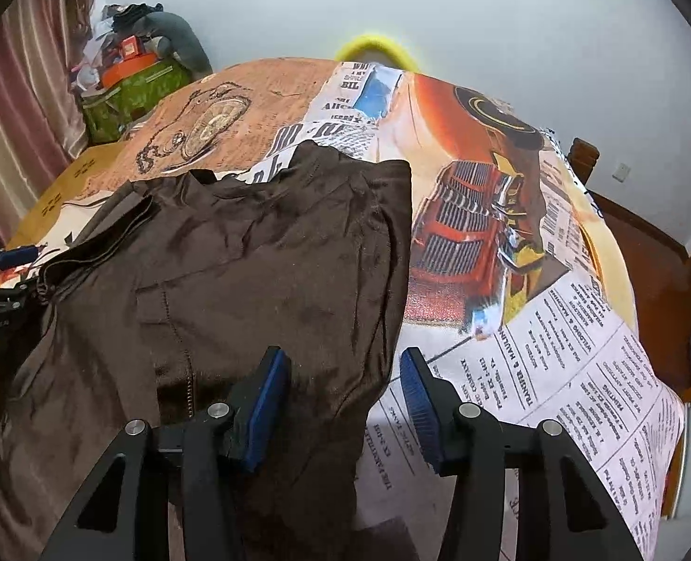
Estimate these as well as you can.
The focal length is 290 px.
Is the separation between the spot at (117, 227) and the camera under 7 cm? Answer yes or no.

no

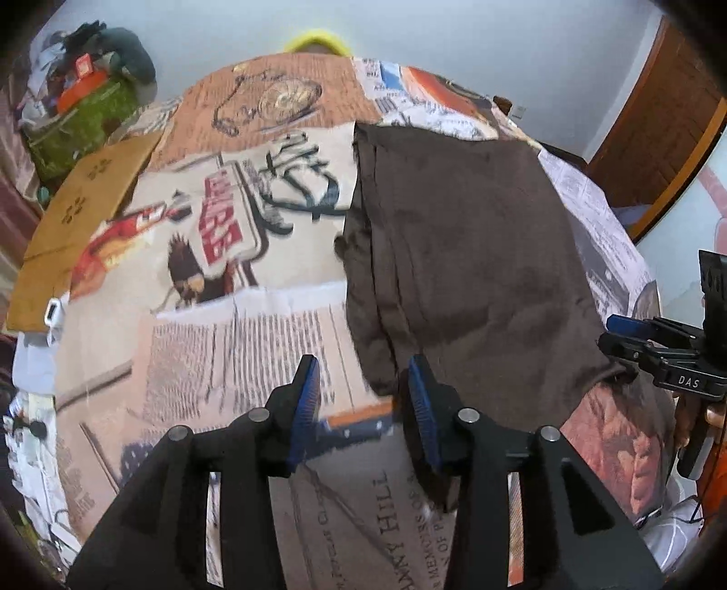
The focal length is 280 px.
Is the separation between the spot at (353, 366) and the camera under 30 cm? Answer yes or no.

yes

